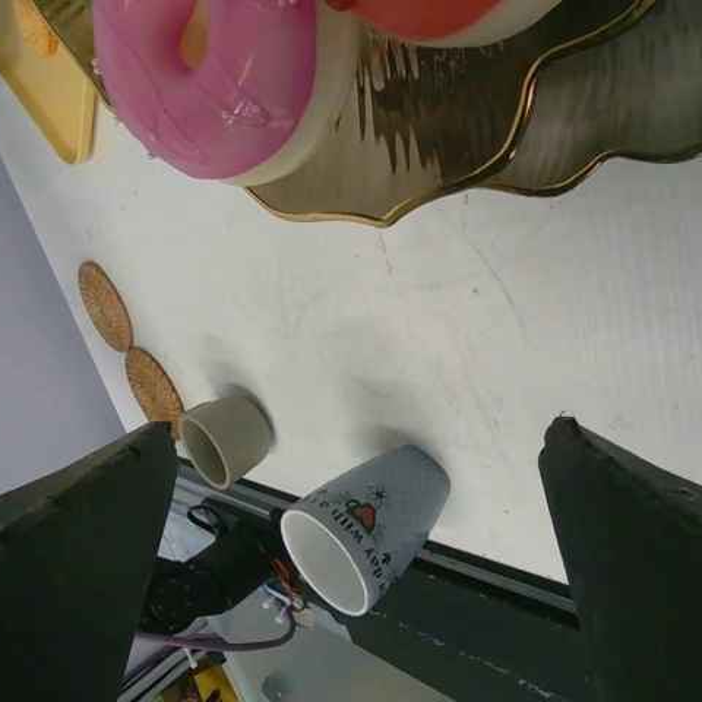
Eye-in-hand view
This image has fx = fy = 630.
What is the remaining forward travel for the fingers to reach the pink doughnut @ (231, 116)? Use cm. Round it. around 4 centimeters
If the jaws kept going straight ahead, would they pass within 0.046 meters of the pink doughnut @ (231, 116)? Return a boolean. false
